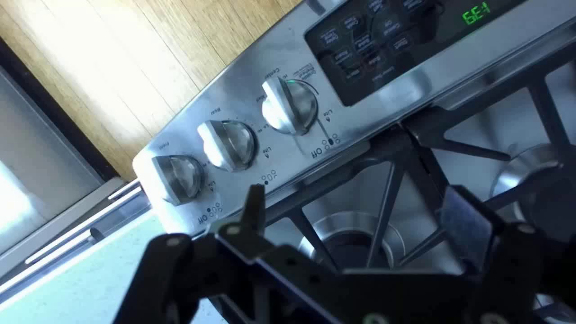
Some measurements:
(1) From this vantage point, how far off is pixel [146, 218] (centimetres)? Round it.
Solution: About 39 cm.
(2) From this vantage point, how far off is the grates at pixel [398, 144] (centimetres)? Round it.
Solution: About 32 cm.
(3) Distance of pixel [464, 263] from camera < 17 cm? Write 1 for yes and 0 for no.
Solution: 0
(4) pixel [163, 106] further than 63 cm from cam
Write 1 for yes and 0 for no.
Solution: 1
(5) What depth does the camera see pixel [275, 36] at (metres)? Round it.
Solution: About 0.32 m.
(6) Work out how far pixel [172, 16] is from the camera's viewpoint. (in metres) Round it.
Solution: About 1.30 m.
